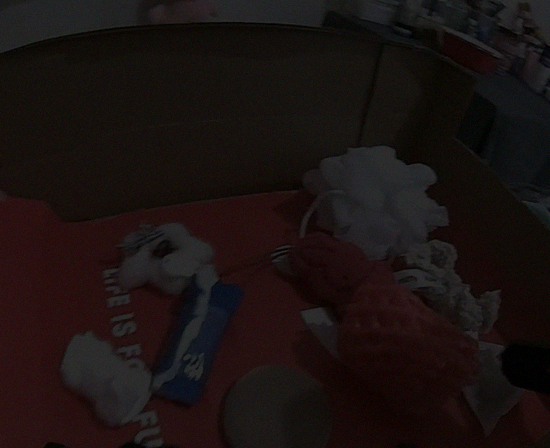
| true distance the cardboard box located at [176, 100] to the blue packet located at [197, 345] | 157 millimetres |
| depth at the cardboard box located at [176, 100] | 254 millimetres |
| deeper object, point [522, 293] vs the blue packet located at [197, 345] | point [522, 293] |
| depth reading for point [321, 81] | 284 millimetres |
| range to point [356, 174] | 275 millimetres |
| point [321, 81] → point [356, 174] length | 74 millimetres |
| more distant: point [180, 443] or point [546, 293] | point [546, 293] |
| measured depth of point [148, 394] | 174 millimetres |
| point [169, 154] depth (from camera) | 277 millimetres |
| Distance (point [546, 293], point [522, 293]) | 22 millimetres |
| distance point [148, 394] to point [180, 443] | 28 millimetres |
